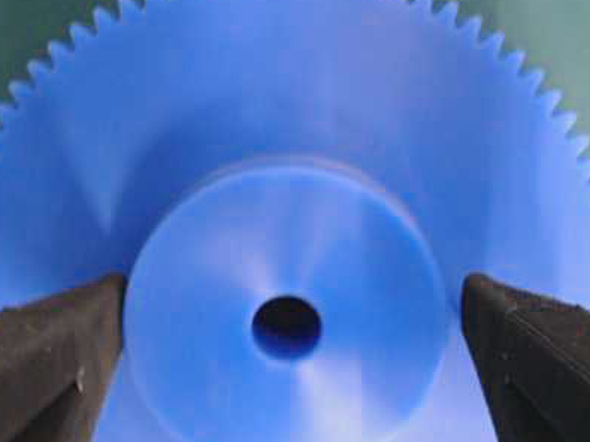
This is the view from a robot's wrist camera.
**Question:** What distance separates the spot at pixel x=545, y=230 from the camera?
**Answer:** 17.0 cm

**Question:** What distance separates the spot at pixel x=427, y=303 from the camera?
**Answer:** 16.6 cm

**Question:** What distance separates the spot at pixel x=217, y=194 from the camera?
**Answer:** 16.2 cm

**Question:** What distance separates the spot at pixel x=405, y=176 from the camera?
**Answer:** 16.8 cm

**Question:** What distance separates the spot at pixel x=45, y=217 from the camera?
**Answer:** 17.0 cm

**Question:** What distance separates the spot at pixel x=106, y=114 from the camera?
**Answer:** 16.8 cm

